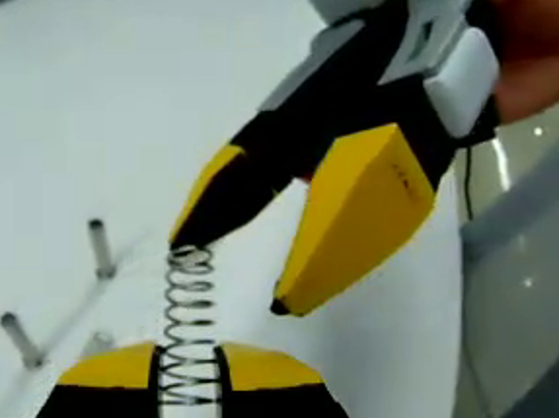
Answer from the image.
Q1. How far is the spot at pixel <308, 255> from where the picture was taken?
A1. Close to 10.6 cm.

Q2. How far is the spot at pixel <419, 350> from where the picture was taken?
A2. Close to 29.7 cm.

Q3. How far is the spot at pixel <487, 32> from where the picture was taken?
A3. Close to 12.5 cm.

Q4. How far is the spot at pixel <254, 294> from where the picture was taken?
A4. Close to 31.2 cm.

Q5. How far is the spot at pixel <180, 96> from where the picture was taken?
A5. Close to 50.3 cm.

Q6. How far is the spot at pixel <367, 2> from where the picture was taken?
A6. Close to 15.9 cm.

